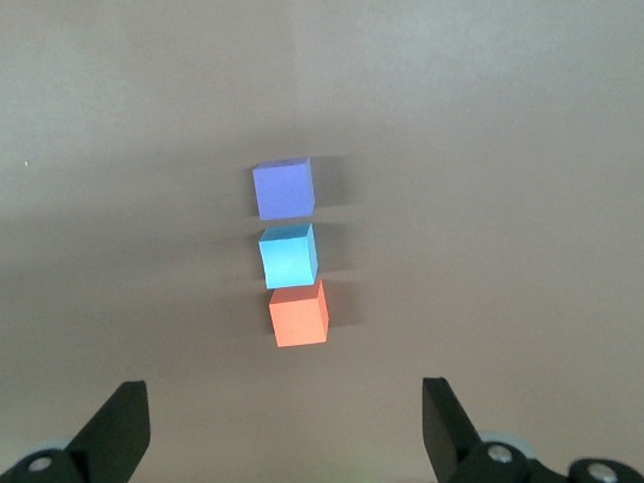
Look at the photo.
From the wrist camera view, how far is the blue block at 287,248 from the fingertips? Roughly is fine. Around 390 mm
Teleop check — nudging the hand 900 mm forward, would it still be short of the orange block at 298,308? No
